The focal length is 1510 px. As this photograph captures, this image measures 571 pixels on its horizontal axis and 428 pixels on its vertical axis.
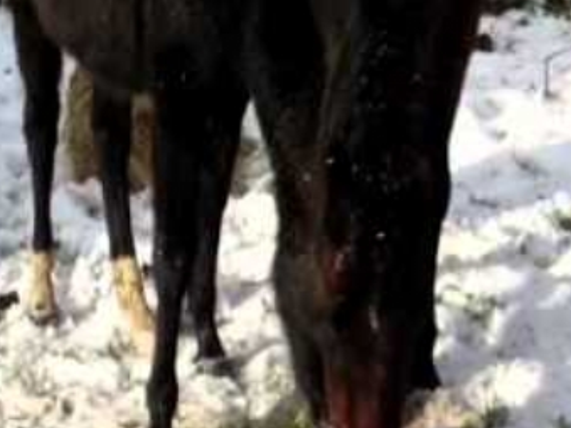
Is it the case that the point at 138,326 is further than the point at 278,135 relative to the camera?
Yes

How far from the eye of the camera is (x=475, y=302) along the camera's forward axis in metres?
5.24

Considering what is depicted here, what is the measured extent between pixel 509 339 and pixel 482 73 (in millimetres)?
3129

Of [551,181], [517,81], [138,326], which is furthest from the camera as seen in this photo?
[517,81]

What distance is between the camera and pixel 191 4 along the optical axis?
4.04 metres

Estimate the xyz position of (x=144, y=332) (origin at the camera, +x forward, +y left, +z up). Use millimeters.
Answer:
(5167, 480, -403)

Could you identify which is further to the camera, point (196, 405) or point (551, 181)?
point (551, 181)

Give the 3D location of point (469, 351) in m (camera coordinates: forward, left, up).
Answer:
(4.93, -0.60, -0.45)

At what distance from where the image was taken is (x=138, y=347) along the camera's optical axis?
512 centimetres

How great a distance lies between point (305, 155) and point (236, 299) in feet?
6.44

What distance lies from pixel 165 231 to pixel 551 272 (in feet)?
5.66

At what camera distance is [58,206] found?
6383 mm

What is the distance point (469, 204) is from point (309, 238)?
2.79 m

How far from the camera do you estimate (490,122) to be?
7.13m

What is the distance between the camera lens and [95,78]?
199 inches

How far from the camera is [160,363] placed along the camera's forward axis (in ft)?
14.4

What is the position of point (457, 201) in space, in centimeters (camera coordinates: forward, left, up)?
(622, -71, 5)

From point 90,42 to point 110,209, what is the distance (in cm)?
87

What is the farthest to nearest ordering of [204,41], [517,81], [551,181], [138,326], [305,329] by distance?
[517,81] > [551,181] > [138,326] > [204,41] > [305,329]

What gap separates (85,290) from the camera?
5.64 metres

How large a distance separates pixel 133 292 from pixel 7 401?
753mm

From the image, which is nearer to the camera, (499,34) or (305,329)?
(305,329)

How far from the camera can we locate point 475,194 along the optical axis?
247 inches
